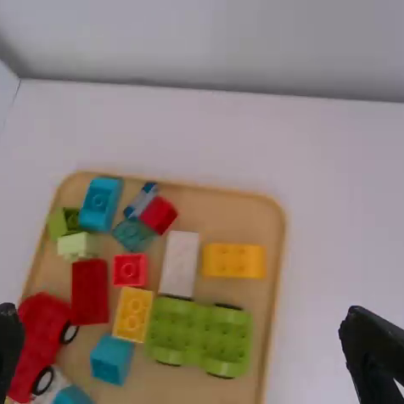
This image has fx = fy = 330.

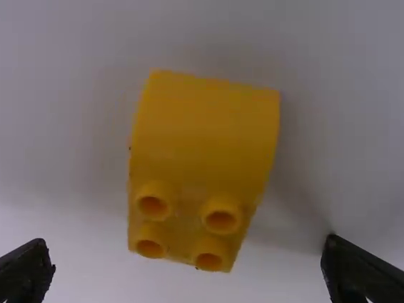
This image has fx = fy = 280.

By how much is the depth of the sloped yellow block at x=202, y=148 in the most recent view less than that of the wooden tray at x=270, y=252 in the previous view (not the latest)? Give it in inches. 10.8in
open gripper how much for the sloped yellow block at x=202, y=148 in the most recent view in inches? about 1.2in
